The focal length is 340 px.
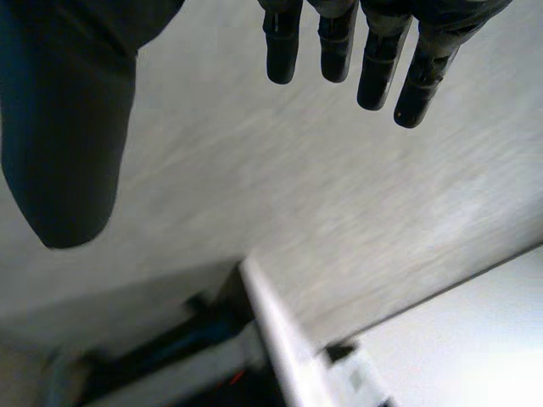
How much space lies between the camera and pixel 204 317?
1.33 metres

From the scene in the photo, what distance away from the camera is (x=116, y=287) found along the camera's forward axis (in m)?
1.09

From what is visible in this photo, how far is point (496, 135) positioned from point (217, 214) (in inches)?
37.45

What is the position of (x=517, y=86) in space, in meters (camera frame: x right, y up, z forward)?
(0.739, 0.340, 0.980)

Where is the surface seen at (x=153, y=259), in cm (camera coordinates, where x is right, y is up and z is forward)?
(-35.7, -18.4, 104.1)

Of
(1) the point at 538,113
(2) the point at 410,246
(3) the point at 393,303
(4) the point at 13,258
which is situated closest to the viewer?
(4) the point at 13,258

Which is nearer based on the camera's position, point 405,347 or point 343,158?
point 343,158

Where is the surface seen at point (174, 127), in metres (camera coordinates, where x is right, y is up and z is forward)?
(-0.214, 0.167, 0.760)

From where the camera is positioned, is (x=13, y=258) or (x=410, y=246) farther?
(x=410, y=246)

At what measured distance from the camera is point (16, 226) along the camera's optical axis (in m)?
0.83

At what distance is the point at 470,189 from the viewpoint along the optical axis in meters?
1.27

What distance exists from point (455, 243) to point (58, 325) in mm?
1647

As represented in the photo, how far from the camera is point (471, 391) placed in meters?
1.47

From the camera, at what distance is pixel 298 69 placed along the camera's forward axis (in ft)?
2.45

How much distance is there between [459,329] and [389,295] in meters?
0.37

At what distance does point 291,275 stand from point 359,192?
1.473ft

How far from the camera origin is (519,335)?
1.55 m

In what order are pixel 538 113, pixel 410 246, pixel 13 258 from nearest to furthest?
pixel 13 258 < pixel 538 113 < pixel 410 246

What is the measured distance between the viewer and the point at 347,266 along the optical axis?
139.5 centimetres

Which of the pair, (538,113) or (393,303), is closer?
(538,113)

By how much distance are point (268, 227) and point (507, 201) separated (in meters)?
1.07

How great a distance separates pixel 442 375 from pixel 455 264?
0.53 metres

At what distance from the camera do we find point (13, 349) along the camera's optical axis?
3.674 ft
